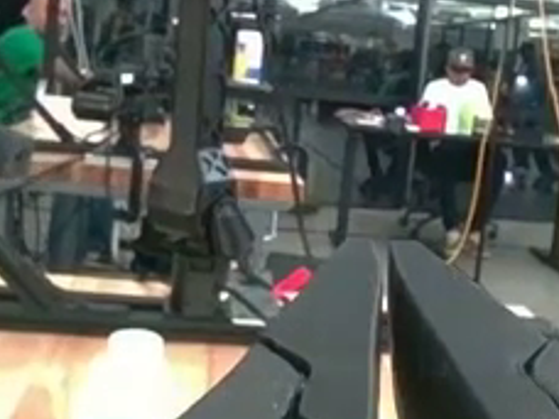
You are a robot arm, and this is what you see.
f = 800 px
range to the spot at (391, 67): 4.5m
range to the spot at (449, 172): 4.0m
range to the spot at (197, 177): 0.7m
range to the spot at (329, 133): 4.5m
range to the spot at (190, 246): 0.8m
